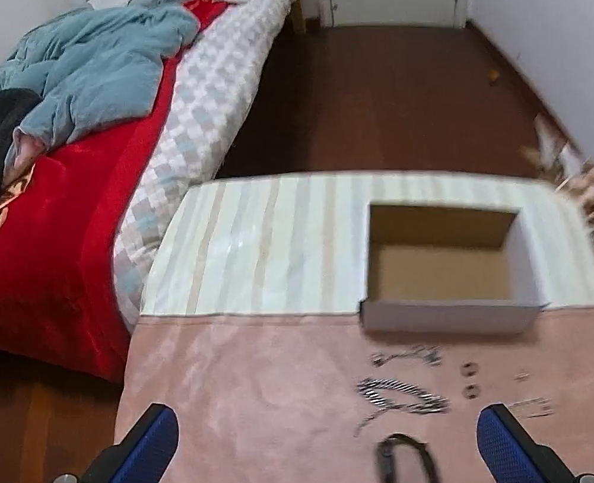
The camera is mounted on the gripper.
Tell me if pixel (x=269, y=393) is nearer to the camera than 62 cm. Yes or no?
Yes.
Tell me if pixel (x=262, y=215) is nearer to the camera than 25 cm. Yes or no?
No.
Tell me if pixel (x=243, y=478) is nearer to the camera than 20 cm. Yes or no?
No.
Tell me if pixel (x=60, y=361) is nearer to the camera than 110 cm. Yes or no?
Yes.
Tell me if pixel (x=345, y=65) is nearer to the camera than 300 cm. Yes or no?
Yes.
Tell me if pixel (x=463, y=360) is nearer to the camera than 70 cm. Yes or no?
Yes.
